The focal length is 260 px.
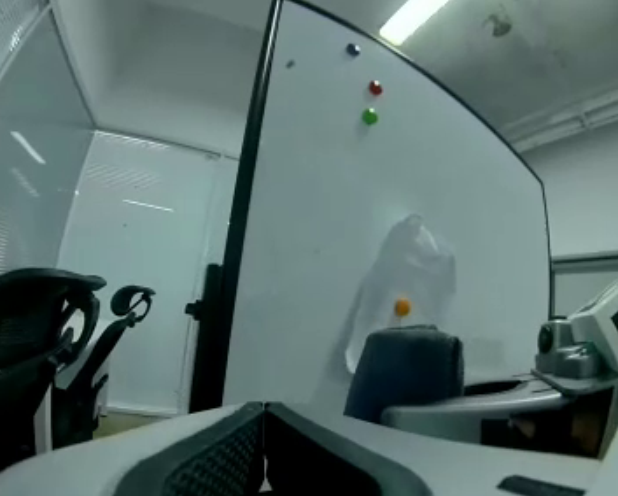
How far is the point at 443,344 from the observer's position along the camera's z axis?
146 mm

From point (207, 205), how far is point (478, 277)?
2093 mm

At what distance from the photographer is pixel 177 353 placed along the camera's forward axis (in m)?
1.805

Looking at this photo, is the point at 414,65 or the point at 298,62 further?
the point at 414,65

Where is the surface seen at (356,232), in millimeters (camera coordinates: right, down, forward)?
(72, -24, 406)

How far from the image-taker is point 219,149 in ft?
7.388

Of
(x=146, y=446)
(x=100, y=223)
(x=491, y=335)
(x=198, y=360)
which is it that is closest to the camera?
(x=146, y=446)

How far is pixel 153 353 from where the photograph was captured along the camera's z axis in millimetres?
1709

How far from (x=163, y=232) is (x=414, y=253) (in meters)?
2.024

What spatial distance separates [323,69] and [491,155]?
0.573m

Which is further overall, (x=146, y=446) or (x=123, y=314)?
(x=123, y=314)

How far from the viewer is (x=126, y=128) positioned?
6.151 ft

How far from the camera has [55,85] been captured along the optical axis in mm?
1034

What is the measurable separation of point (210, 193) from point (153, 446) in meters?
2.366

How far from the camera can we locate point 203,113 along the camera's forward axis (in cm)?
219.6

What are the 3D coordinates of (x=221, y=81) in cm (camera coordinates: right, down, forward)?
(-78.6, -163.8, 227.5)

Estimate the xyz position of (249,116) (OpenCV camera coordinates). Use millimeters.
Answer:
(-80, -191, 357)

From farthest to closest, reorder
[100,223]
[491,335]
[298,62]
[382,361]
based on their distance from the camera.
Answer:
[100,223] → [491,335] → [298,62] → [382,361]

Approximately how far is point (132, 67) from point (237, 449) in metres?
3.001

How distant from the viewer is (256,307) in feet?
1.027

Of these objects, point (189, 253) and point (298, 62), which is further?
point (189, 253)

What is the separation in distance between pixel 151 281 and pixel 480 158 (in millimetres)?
2116

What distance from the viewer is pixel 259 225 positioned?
0.333 m
